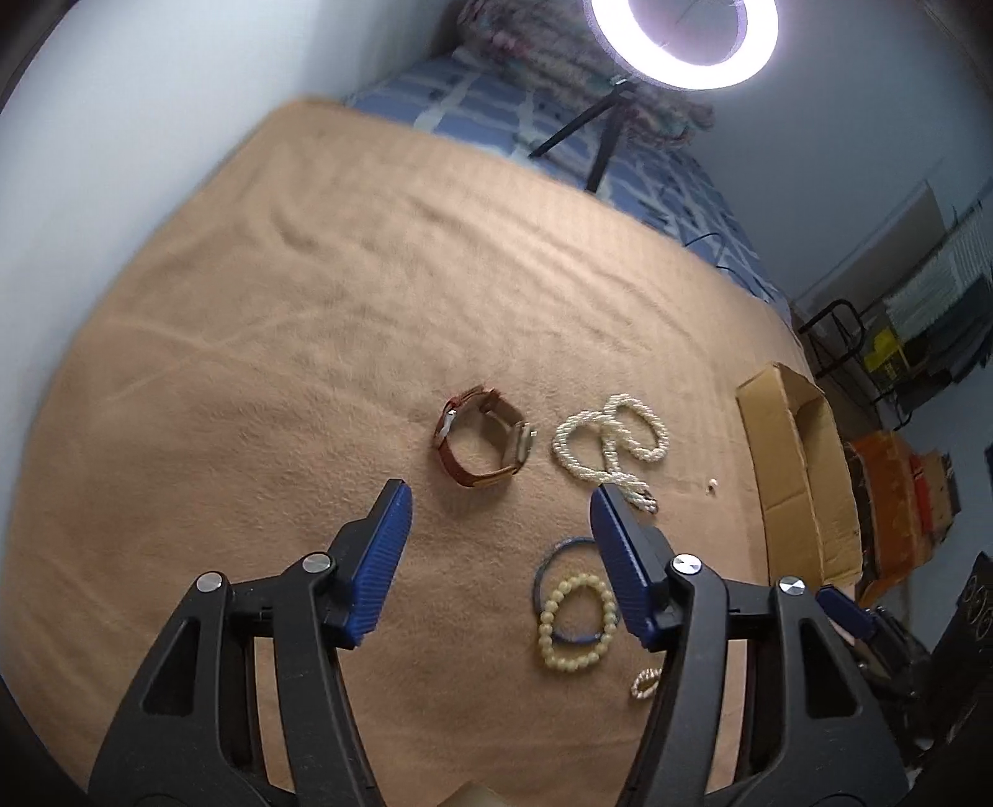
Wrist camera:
Swinging the camera right or left would put the cardboard box at pixel (798, 458) closer to the centre of view. Which is it?
right
Turning the camera which way, right or left, would succeed in moving the cardboard box at pixel (798, 458) toward the centre of the frame?
right
